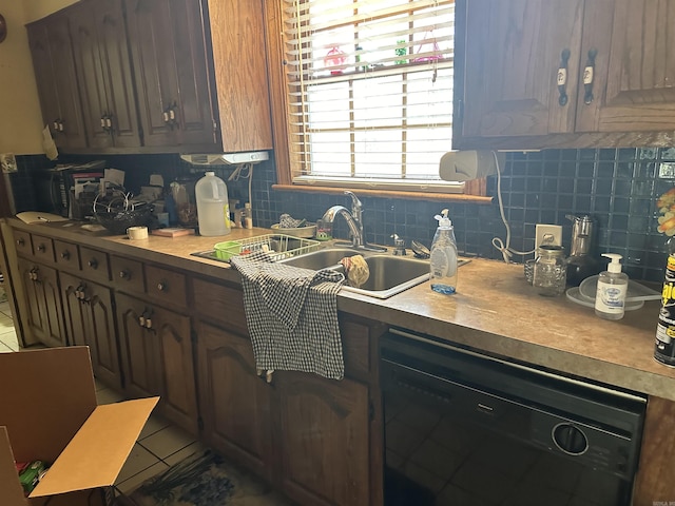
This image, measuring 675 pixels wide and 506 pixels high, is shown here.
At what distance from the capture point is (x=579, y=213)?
1.46 metres

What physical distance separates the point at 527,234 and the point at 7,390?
1.61 m

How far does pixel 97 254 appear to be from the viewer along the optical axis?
2348 millimetres

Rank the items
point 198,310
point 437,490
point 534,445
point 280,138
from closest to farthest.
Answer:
point 534,445 → point 437,490 → point 198,310 → point 280,138

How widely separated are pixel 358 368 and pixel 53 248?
2144 mm

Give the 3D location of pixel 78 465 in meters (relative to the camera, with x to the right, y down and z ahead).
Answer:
(-0.58, 0.48, 1.09)

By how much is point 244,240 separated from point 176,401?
76 cm

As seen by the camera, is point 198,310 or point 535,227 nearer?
point 535,227

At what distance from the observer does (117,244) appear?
2180mm

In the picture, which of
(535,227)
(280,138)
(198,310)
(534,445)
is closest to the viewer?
(534,445)

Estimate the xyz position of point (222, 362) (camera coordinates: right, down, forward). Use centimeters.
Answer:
(-44, 41, 182)

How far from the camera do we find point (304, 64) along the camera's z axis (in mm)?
2145

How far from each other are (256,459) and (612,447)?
127cm

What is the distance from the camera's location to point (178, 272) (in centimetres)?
191

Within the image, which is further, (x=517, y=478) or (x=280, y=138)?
(x=280, y=138)

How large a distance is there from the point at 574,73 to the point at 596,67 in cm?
5

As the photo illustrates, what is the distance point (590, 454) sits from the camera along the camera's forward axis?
0.95m

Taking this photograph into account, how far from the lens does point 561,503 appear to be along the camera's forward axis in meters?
1.01

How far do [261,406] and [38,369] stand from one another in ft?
2.34

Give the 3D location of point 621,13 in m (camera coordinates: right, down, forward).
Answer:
(0.60, -0.51, 1.02)

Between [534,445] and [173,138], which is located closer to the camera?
[534,445]

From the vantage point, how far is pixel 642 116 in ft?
3.40

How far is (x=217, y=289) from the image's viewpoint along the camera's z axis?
1749 mm
